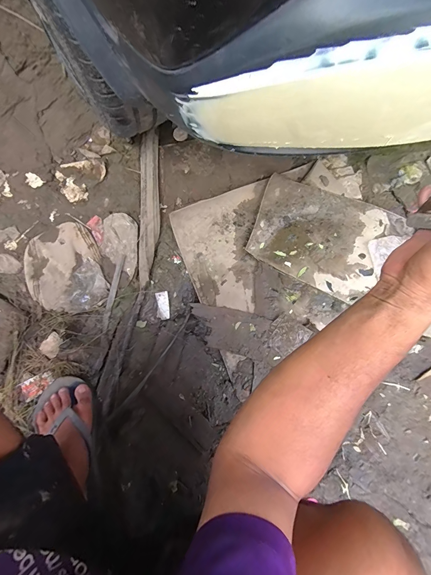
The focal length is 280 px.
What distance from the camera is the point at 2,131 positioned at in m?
0.73

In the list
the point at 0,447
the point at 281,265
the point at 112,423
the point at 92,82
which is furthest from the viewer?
the point at 281,265

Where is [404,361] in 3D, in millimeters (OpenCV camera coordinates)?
(429, 168, 640)

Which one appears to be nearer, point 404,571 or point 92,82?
point 404,571

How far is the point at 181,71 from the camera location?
0.23 metres

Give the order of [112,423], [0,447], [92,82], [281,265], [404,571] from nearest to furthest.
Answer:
[404,571] → [0,447] → [92,82] → [112,423] → [281,265]

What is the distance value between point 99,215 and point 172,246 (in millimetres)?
199

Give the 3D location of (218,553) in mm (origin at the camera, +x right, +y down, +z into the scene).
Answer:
(2, 202, 214)

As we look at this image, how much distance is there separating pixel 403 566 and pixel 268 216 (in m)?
0.63

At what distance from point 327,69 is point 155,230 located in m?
0.55

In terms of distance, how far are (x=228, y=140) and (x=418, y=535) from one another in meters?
0.80

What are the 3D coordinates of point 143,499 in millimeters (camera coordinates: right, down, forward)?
(-146, 431, 575)

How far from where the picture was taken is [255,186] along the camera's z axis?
2.301ft

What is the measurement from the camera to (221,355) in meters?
0.67

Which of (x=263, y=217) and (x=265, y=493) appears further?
(x=263, y=217)

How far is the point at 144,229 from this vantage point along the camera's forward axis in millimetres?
692

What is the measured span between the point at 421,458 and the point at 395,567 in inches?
18.94

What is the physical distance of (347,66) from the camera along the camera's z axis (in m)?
0.17

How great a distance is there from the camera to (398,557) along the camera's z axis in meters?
0.25

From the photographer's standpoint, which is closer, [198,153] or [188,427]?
[188,427]

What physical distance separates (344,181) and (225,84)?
1.955ft

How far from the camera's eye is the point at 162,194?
0.72 metres

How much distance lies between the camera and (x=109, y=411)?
0.61 meters
